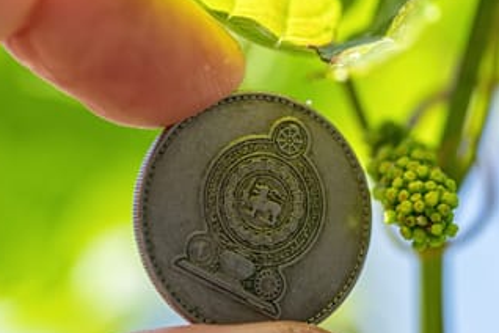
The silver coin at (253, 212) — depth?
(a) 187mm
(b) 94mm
(a) 187mm
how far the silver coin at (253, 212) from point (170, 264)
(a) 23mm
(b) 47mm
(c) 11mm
(c) 11mm
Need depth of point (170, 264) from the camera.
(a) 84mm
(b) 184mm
(b) 184mm
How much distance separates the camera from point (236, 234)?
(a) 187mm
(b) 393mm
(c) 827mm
(a) 187mm
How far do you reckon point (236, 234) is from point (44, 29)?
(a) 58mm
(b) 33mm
(b) 33mm
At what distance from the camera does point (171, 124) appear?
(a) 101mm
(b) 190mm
(b) 190mm
